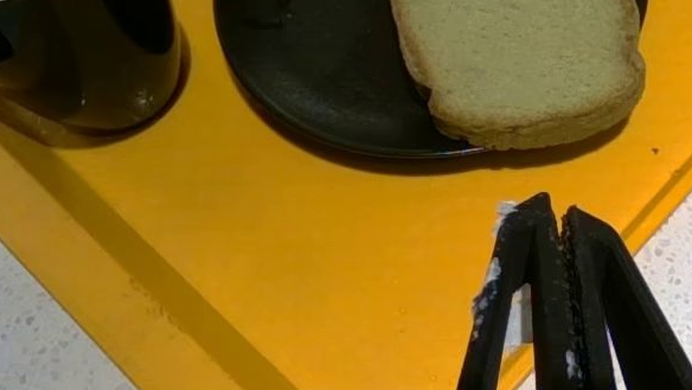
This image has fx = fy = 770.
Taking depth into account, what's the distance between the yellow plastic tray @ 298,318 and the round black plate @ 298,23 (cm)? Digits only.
14.3
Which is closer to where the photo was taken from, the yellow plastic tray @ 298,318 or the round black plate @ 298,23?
yellow plastic tray
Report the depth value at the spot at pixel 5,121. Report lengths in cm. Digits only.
36.7
